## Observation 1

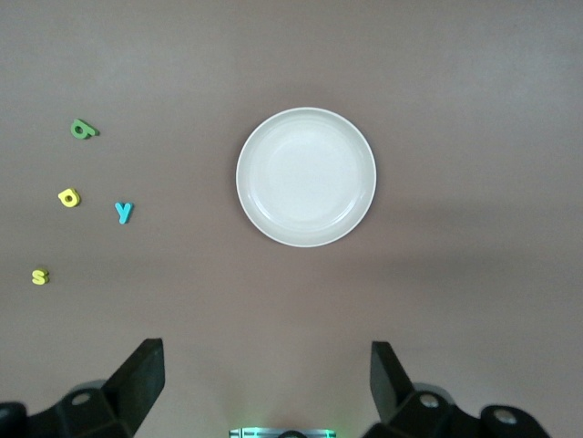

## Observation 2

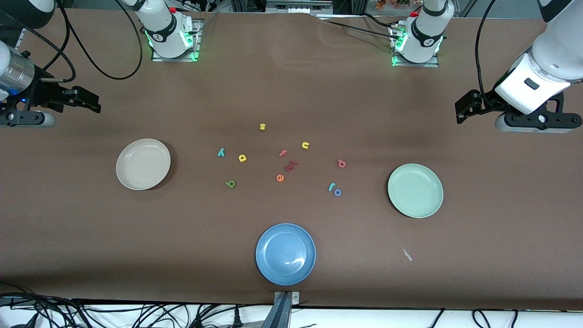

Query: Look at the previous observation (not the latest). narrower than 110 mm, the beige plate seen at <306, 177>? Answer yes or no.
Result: No
